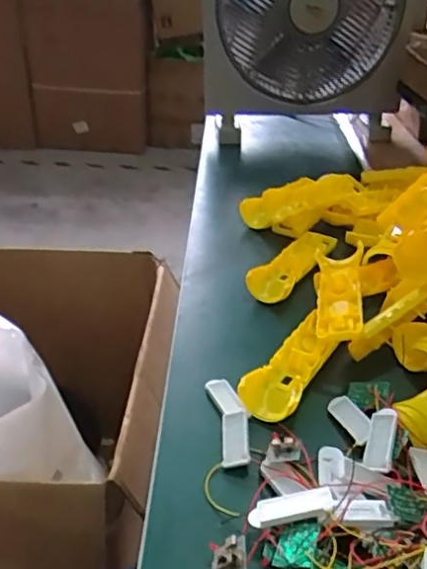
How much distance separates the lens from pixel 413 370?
0.575m

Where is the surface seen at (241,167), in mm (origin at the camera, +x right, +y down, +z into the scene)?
(52, -214, 1120)

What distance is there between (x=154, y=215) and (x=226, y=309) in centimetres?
205.7

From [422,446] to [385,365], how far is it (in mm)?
127

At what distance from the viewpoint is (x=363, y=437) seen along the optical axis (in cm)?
48.3

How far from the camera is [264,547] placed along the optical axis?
0.391 meters

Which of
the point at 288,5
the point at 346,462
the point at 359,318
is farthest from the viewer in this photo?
the point at 288,5

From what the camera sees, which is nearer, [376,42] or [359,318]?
[359,318]

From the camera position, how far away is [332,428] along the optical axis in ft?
1.676

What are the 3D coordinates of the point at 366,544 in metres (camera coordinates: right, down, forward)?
(0.100, 0.171, 0.391)

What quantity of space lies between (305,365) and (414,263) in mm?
159

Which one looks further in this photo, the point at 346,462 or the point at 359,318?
the point at 359,318

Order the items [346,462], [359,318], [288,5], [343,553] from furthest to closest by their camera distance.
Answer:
[288,5] > [359,318] > [346,462] > [343,553]

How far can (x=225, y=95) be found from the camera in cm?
114.5

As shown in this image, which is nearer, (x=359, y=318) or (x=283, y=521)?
(x=283, y=521)

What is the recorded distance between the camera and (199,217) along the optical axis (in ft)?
2.859

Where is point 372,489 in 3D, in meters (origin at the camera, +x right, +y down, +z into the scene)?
(0.114, 0.147, 0.428)

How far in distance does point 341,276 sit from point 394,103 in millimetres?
613

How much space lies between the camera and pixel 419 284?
0.607 metres

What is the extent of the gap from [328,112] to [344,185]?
1.218 ft

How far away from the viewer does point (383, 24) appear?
107.3 cm

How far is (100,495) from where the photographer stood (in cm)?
73.1

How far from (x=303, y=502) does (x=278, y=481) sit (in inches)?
1.58
